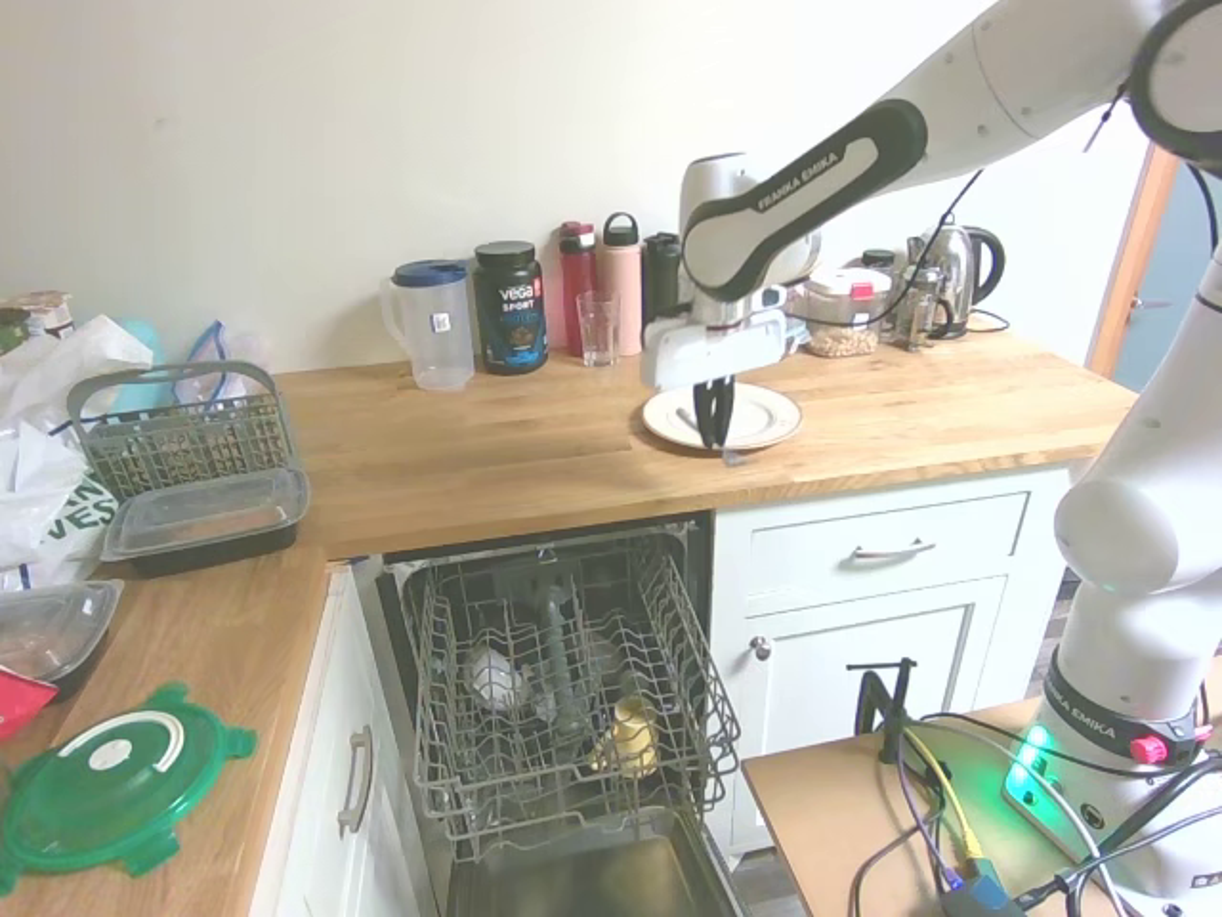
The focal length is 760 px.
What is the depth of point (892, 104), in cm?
61.2
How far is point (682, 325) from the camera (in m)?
0.885
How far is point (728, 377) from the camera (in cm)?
95.1
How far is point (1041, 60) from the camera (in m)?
0.553
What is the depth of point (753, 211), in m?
0.699
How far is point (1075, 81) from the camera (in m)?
0.554
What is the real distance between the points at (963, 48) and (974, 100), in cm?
4.1
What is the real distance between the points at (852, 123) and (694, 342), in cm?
32.2
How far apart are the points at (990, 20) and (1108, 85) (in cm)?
9.9
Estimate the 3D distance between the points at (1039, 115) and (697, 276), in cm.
30.7
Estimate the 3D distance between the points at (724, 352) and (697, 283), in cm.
18.0
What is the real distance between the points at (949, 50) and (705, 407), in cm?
46.3
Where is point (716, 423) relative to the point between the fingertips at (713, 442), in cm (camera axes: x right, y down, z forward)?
0.2, -2.4, -2.4
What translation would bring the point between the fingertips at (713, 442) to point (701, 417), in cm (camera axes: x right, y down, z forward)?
-1.7, -3.1, -2.0
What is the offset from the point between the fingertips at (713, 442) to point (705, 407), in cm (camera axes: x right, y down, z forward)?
-1.5, -4.2, -3.9
